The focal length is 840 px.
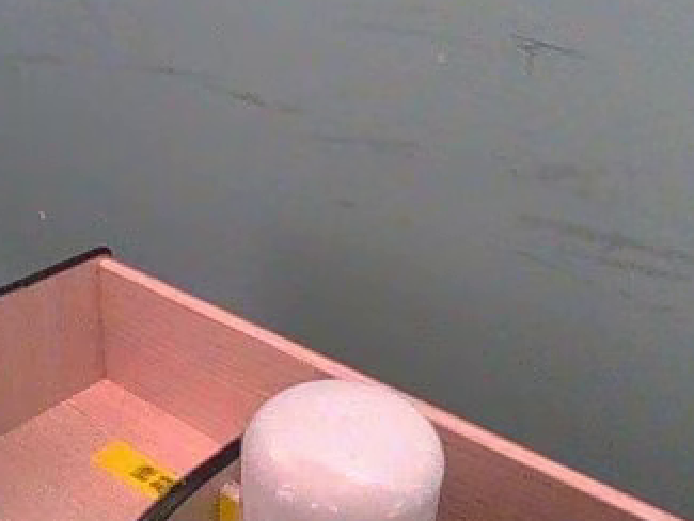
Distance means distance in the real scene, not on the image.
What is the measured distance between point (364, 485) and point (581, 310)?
20.1 cm

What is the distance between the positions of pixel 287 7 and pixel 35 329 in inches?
6.26

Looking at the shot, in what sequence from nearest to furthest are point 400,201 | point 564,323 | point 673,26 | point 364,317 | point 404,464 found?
point 404,464 < point 673,26 < point 564,323 < point 400,201 < point 364,317

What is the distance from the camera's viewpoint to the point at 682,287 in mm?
293

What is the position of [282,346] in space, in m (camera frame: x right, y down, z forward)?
(-0.021, 0.028, 0.268)

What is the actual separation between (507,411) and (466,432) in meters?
0.12

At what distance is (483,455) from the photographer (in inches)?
9.24

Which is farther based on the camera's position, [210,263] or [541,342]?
[210,263]

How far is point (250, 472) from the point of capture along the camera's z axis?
5.59 inches

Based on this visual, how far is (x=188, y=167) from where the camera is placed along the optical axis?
0.40 metres

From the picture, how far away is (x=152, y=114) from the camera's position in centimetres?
40.1

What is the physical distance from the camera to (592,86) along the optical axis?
0.939ft

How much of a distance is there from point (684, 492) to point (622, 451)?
0.084 feet

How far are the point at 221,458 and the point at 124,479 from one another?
7.3 cm

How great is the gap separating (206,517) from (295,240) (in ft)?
0.58

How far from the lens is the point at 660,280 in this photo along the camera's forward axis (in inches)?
11.67

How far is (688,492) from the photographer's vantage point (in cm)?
31.8

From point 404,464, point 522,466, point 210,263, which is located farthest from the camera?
point 210,263

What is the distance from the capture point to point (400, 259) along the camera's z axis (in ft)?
1.16

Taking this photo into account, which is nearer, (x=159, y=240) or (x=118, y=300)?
(x=118, y=300)

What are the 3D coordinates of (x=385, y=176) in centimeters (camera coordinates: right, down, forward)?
(1.5, -3.3, 34.2)

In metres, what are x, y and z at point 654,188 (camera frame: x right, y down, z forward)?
(0.100, -0.023, 0.286)

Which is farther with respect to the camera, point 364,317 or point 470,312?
point 364,317
